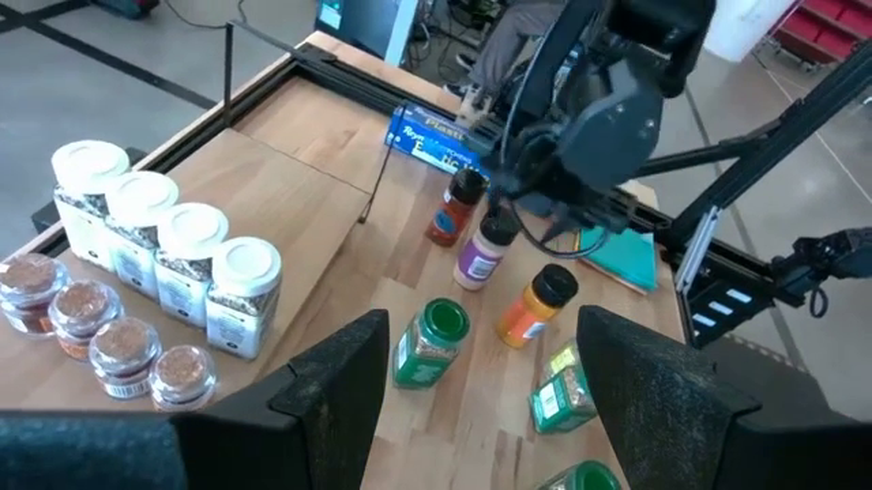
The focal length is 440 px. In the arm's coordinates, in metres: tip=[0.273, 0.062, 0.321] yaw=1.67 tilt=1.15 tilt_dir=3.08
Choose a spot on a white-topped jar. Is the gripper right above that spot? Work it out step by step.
White-topped jar: at (247, 260)
Spot straight below the gripper: below the picture
Error right in the picture ≈ -0.094 m
Error up in the picture ≈ 0.146 m
Picture right, in the arm's axes = (cos(yaw), sin(yaw)) = (cos(1.67), sin(1.67)) = (-0.099, 0.995)
Picture up, in the arm's axes = (-sin(yaw), cos(yaw)) = (-0.995, -0.099)
Move = error right × picture right + error up × picture up = -0.094 × (-0.099, 0.995) + 0.146 × (-0.995, -0.099) = (-0.136, -0.108) m
New position = tip + move = (0.273, 0.062) + (-0.136, -0.108) = (0.137, -0.046) m
Distance to move = √((-0.136)² + (-0.108)²) = 0.174 m
Lined up (within 0.02 m)? 0.174 ≥ 0.02, so no
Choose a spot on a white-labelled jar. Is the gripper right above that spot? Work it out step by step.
White-labelled jar: at (143, 191)
Spot straight below the gripper: below the picture
Error right in the picture ≈ -0.177 m
Error up in the picture ≈ 0.184 m
Picture right, in the arm's axes = (cos(yaw), sin(yaw)) = (cos(1.67), sin(1.67)) = (-0.099, 0.995)
Picture up, in the arm's axes = (-sin(yaw), cos(yaw)) = (-0.995, -0.099)
Move = error right × picture right + error up × picture up = -0.177 × (-0.099, 0.995) + 0.184 × (-0.995, -0.099) = (-0.166, -0.194) m
New position = tip + move = (0.273, 0.062) + (-0.166, -0.194) = (0.107, -0.132) m
Distance to move = √((-0.166)² + (-0.194)²) = 0.255 m
Lined up (within 0.02 m)? 0.255 ≥ 0.02, so no
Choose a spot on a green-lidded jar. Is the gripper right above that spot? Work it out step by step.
Green-lidded jar: at (428, 346)
Spot straight below the gripper: below the picture
Error right in the picture ≈ 0.062 m
Error up in the picture ≈ 0.150 m
Picture right, in the arm's axes = (cos(yaw), sin(yaw)) = (cos(1.67), sin(1.67)) = (-0.099, 0.995)
Picture up, in the arm's axes = (-sin(yaw), cos(yaw)) = (-0.995, -0.099)
Move = error right × picture right + error up × picture up = 0.062 × (-0.099, 0.995) + 0.150 × (-0.995, -0.099) = (-0.155, 0.047) m
New position = tip + move = (0.273, 0.062) + (-0.155, 0.047) = (0.118, 0.109) m
Distance to move = √((-0.155)² + 0.047²) = 0.162 m
Lined up (within 0.02 m)? 0.162 ≥ 0.02, so no
